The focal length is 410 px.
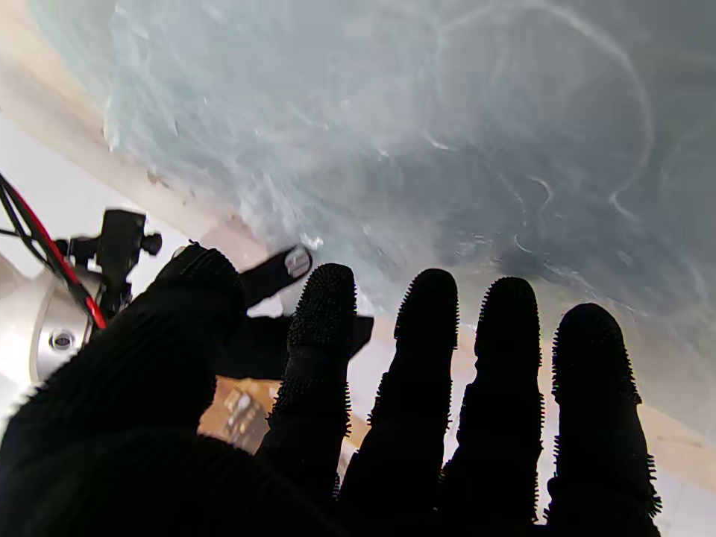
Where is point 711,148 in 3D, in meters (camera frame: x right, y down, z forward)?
(0.058, -0.020, 0.064)

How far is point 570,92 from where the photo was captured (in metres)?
0.069

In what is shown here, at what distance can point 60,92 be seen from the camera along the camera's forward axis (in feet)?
1.022

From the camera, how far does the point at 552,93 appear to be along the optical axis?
7.1 cm

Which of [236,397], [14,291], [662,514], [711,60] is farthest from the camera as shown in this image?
[236,397]

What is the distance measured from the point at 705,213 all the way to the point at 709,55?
1.36 inches

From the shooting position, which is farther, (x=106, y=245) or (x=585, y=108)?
(x=106, y=245)

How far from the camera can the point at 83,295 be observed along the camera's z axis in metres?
0.244

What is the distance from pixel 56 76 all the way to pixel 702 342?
370 mm

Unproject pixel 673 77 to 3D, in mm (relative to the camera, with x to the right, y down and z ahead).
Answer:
(47, -28, 58)

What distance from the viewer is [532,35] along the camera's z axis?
0.066 meters

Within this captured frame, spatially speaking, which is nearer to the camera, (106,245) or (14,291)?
(14,291)

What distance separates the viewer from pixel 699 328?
0.109 m

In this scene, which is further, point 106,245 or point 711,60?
point 106,245

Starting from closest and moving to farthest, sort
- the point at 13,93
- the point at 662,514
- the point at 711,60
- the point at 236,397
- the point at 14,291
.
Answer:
the point at 711,60 < the point at 14,291 < the point at 662,514 < the point at 13,93 < the point at 236,397

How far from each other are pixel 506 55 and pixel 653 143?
0.030m

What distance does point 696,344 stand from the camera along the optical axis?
4.59 inches

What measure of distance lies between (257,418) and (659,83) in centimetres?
81.6

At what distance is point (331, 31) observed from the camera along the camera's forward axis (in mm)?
91

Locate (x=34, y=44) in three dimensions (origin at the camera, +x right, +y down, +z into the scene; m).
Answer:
(-0.179, -0.124, 0.240)

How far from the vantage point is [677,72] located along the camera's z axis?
5.8 cm

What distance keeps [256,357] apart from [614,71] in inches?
10.62
